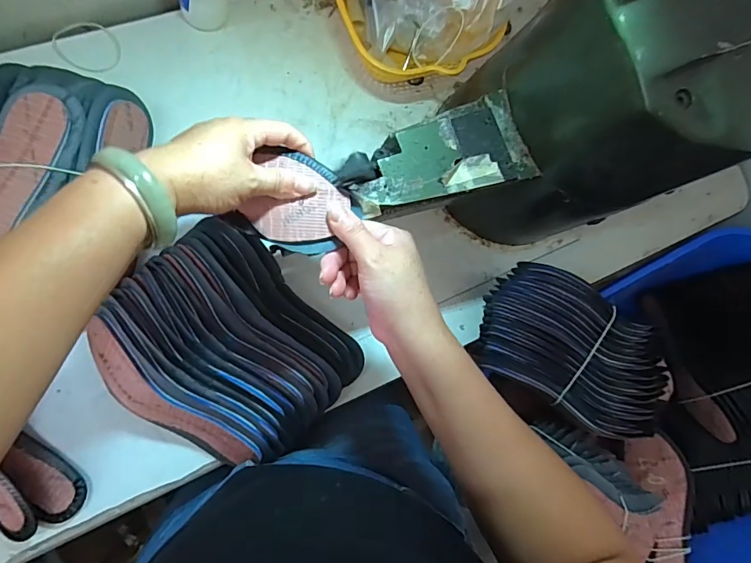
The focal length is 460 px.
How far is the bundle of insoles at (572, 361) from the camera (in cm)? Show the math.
Edges: (485, 297), (662, 396)
Actual size ≈ 25.2 cm
Size in pixels = √((662 - 485)² + (396 - 297)²) = 203 px
Depth = focal length × actual size / size in pixels = 460 × 25.2 / 203 = 57.1 cm
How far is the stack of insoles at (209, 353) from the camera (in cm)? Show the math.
Edges: (135, 269), (296, 447)
Actual size ≈ 25.3 cm
Size in pixels = √((296 - 135)² + (447 - 269)²) = 240 px
Depth = focal length × actual size / size in pixels = 460 × 25.3 / 240 = 48.5 cm
